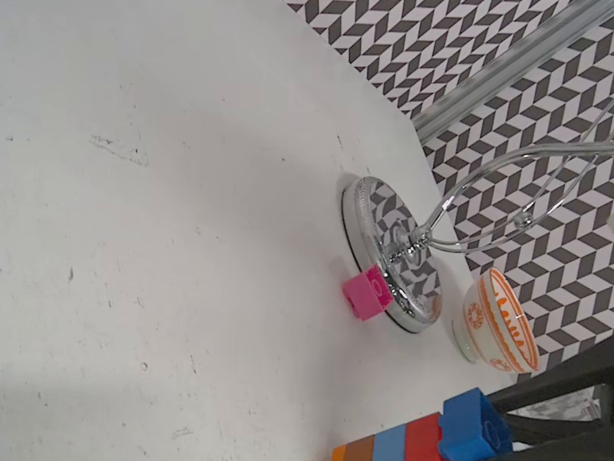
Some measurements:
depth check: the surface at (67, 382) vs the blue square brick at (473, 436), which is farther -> In terms of distance to the camera, between the surface at (67, 382) and the blue square brick at (473, 436) the larger belongs to the blue square brick at (473, 436).
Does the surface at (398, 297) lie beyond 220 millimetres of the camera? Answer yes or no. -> Yes.
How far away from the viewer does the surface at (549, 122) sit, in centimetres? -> Looking through the camera, the surface at (549, 122) is about 83.5 centimetres away.
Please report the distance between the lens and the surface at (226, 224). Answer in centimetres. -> The distance between the lens and the surface at (226, 224) is 32.0 centimetres.
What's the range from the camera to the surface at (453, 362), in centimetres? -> Along the camera's viewing axis, the surface at (453, 362) is 55.6 centimetres out.
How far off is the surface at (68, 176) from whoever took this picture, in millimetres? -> Looking through the camera, the surface at (68, 176) is about 231 millimetres away.
